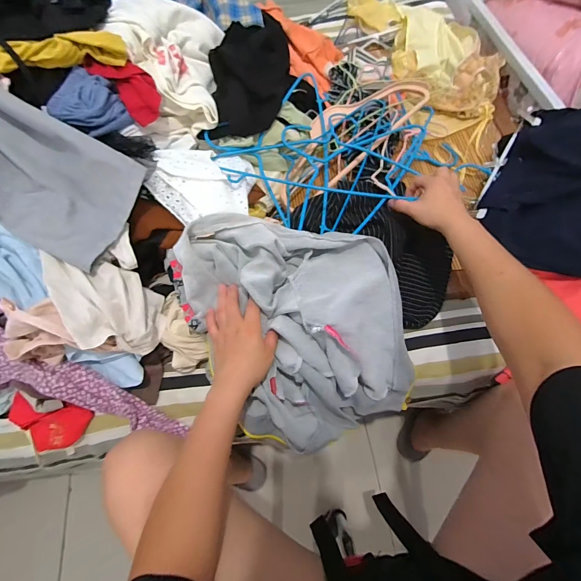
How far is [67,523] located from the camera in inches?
32.31

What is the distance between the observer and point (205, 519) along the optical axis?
0.365 metres

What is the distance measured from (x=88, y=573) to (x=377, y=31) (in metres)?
1.677

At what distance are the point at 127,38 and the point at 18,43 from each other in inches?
6.42

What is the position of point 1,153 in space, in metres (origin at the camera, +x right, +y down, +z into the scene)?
(-0.408, -0.194, 0.446)

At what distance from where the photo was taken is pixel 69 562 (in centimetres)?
79.3

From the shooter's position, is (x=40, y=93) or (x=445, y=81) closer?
(x=40, y=93)

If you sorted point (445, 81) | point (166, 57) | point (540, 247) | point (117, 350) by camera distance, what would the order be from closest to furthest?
point (117, 350), point (540, 247), point (166, 57), point (445, 81)

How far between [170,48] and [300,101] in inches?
10.91

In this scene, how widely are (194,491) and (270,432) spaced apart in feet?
0.573

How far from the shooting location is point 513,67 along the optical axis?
78.8 centimetres

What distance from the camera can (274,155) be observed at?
60.9 cm

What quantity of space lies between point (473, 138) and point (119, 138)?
2.419 ft

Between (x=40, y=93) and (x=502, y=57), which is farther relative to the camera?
(x=502, y=57)

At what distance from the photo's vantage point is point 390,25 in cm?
88.5

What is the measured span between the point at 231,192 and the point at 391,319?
0.347 m

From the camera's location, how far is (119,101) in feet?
1.702

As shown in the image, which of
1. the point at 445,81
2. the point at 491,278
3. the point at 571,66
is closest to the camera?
the point at 491,278

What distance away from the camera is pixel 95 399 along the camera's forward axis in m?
0.464

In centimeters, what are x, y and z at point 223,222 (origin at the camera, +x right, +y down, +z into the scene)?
(-10.3, -10.5, 48.8)

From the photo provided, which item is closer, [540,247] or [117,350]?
[117,350]

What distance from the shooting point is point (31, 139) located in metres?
0.457

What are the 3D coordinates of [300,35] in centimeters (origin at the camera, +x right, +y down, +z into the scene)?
(2.7, -65.5, 80.9)
